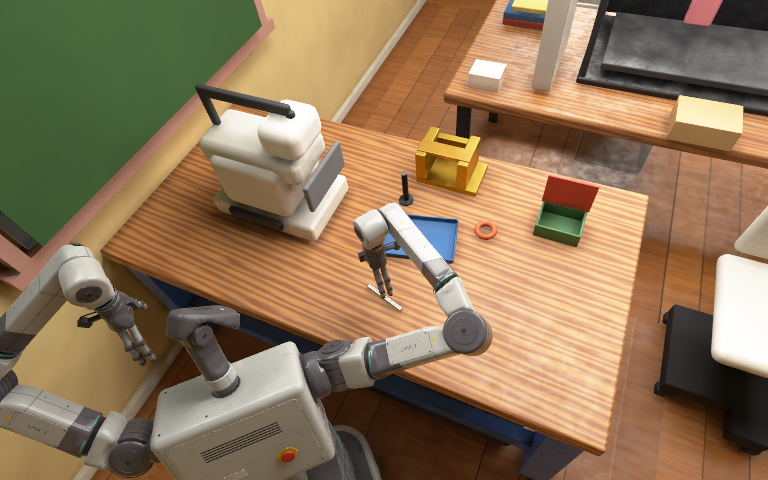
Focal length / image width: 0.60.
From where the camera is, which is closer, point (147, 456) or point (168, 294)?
point (147, 456)

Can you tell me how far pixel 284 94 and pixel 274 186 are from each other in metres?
1.236

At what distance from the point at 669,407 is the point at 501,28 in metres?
1.914

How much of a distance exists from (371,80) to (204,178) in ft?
6.216

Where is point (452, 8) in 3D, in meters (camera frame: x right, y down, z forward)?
(0.574, -1.941, 3.938)

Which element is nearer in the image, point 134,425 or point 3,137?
point 134,425

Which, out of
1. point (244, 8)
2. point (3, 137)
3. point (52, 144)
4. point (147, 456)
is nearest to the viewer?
point (147, 456)

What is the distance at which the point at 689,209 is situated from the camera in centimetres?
255.4

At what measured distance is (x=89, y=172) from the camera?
1.526 m

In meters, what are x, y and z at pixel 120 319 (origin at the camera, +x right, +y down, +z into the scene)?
(-0.567, 0.171, 1.011)

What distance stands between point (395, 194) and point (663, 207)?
167.9 centimetres

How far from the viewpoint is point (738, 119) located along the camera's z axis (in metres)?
1.732

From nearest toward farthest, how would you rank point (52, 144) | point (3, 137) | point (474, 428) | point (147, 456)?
point (147, 456), point (3, 137), point (52, 144), point (474, 428)

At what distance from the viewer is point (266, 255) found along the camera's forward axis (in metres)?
1.692

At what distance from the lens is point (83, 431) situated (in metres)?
1.050

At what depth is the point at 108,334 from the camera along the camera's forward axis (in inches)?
75.97

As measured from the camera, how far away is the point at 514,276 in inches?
61.06

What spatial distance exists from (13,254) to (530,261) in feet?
5.312

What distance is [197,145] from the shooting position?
6.801ft

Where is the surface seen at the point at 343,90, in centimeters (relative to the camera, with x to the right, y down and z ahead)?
(-27.6, -101.7, 319.5)

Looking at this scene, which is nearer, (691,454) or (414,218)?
(414,218)

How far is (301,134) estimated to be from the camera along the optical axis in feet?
4.602

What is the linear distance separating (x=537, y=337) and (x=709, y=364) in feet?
3.440
